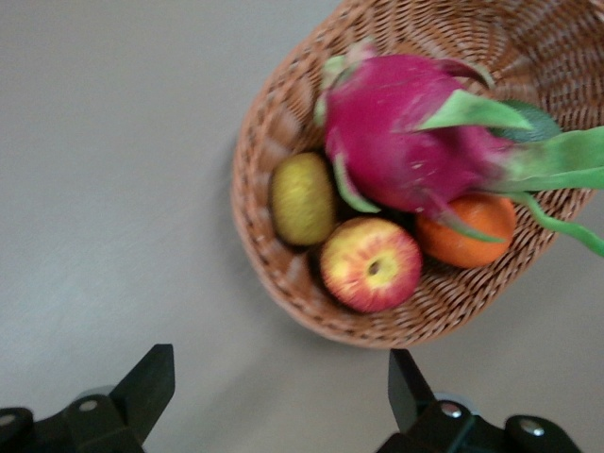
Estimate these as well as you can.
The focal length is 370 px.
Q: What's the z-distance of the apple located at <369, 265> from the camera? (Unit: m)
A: 0.260 meters from the camera.
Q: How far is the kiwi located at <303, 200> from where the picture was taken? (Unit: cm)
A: It's 25.5 centimeters away.
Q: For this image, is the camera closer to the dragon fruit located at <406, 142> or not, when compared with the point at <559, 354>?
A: yes
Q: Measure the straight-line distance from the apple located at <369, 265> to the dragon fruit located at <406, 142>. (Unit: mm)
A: The distance is about 89 millimeters.
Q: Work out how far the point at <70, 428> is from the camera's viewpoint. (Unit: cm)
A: 9.5 centimeters from the camera.
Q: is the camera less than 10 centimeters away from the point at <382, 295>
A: no
